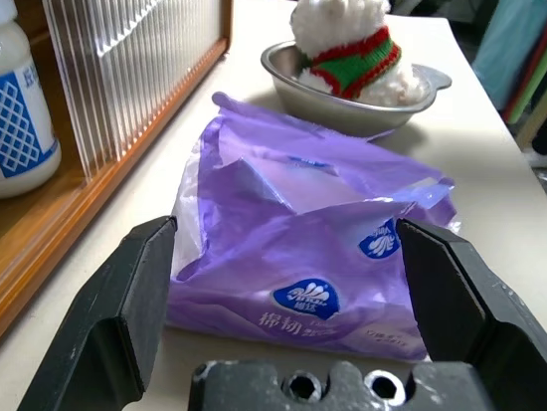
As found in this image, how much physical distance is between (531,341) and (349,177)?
0.112 meters

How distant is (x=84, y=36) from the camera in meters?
0.185

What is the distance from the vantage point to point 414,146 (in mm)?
339

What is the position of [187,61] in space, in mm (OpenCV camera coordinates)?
(-71, -119, 322)

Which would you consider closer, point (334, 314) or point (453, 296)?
point (453, 296)

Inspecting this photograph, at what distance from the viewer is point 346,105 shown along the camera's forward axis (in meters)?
0.305

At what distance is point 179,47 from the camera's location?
29.9 centimetres

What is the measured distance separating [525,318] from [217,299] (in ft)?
0.342

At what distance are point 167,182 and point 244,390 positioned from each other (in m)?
0.212

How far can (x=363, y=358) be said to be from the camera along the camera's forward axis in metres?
0.173

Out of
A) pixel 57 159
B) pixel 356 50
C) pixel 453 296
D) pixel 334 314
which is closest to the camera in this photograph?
pixel 453 296

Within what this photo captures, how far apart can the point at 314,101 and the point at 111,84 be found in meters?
0.161

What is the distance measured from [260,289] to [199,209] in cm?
4.0

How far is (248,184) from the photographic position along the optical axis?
154mm

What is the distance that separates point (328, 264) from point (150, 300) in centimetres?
8.3

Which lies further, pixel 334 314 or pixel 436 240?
pixel 334 314

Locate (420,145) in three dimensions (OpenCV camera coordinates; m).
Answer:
(0.126, -0.051, 0.342)

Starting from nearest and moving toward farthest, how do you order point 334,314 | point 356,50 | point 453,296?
point 453,296, point 334,314, point 356,50

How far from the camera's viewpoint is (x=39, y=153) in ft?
0.638

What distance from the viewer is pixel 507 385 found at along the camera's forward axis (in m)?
0.070

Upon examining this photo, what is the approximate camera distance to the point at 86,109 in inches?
7.70

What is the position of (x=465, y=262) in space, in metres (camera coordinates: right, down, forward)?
(0.040, 0.012, 0.083)

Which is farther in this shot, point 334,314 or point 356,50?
point 356,50
